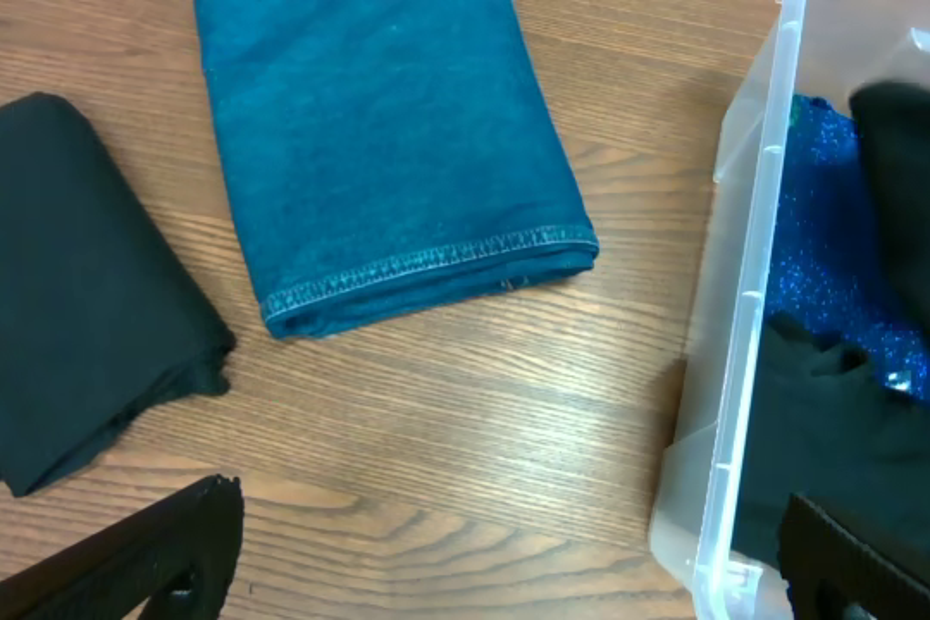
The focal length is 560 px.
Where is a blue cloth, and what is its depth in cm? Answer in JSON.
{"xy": [405, 197], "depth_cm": 34.2}
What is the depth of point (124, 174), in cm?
39.9
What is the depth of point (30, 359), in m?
0.324
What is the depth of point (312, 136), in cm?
35.6
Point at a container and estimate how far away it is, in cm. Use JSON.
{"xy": [841, 43], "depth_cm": 35.6}
